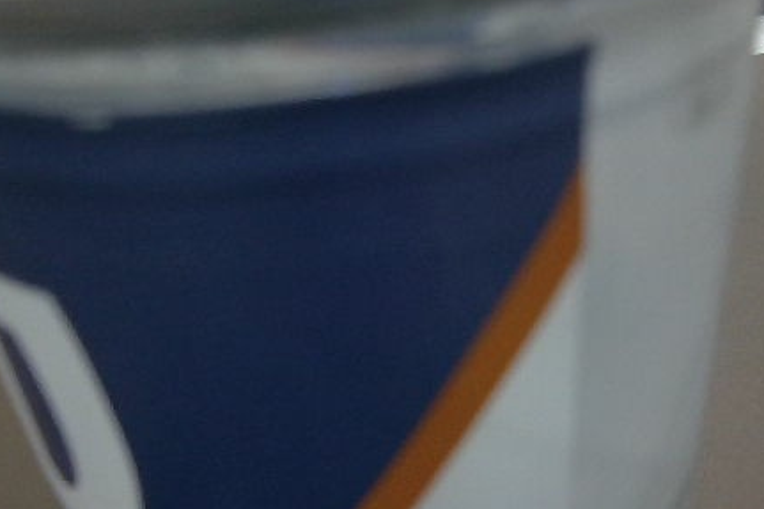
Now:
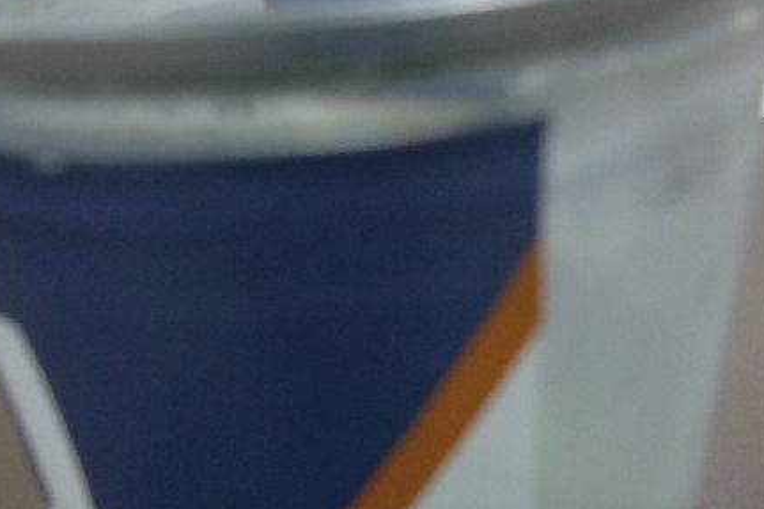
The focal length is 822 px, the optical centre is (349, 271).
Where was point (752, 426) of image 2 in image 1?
[762, 323]
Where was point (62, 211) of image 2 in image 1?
moved
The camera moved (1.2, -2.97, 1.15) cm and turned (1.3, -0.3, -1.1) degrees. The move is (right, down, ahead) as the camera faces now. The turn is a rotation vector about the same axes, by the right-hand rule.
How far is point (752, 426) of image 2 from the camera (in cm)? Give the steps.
In image 1: (762, 323)
Lens distortion: small
With the camera's turn undone = (762, 323) rotated by (-1.3, 0.3, 1.1) degrees = (767, 350)
Disparity in y = 350 - 426 = -76 px
Pixels from centre = 350 - 271 = 79 px
Depth = (focal length * move down - pixels from centre * move ahead) / disparity = (822 * (-2.97) - 79 * 1.15) / (-76) = (-2441.34 - 90.85) / (-76) = -2532.19 / (-76) = 33.3 cm
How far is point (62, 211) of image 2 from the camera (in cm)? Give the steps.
In image 1: it moved, so can't triangulate
Estimated depth ≈ 13.5 cm
